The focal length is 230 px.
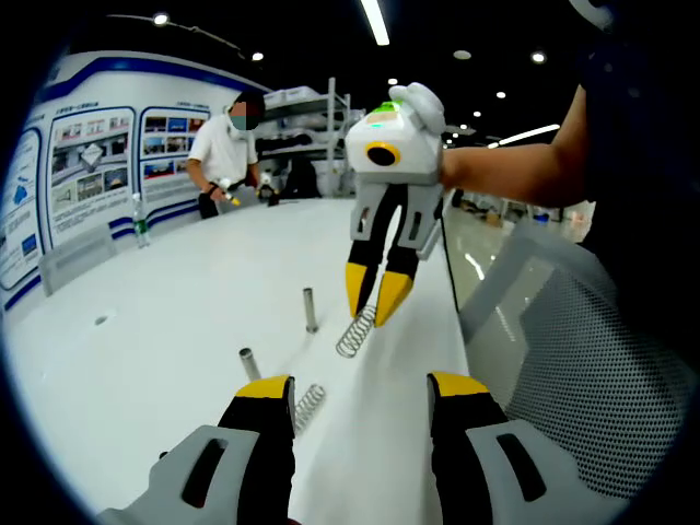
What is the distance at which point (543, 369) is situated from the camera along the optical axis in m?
0.149

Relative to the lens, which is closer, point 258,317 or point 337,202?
point 258,317

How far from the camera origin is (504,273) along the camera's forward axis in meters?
0.262

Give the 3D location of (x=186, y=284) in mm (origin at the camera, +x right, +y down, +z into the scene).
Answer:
(-348, 33, 380)

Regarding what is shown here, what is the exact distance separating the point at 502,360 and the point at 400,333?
133 millimetres

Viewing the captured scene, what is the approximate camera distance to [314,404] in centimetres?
18.1

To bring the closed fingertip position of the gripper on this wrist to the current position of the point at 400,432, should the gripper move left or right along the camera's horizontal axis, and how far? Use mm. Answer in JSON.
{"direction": "right", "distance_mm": 33}

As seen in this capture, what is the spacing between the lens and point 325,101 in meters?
1.881

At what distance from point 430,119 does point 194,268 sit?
558 mm

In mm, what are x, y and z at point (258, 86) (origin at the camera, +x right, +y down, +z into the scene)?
(-1452, -2686, 2416)

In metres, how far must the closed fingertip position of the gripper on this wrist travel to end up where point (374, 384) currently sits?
0.108

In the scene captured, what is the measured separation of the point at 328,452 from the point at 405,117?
0.850 feet

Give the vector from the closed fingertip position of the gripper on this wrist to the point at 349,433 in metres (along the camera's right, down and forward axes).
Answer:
(-0.010, 0.077, 0.040)

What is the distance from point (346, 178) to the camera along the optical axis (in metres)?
2.489

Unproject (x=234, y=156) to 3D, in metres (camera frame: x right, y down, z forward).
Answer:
(-0.779, -0.712, 1.207)

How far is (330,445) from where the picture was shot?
0.143 m

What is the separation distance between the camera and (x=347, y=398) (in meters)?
0.190

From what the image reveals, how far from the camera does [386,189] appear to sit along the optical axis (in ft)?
0.663

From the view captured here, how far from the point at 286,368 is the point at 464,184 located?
0.944 feet

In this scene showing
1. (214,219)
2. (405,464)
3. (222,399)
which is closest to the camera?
(405,464)

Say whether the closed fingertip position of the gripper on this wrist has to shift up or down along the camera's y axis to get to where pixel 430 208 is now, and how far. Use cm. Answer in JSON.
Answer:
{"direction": "up", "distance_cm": 10.9}

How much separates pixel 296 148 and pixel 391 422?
2.419m

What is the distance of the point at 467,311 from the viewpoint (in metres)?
0.309

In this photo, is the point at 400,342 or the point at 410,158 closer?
the point at 410,158

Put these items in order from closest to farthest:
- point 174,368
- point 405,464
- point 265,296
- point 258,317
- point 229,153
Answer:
point 405,464 < point 174,368 < point 258,317 < point 265,296 < point 229,153

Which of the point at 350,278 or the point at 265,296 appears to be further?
the point at 265,296

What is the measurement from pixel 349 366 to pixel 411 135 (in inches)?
8.71
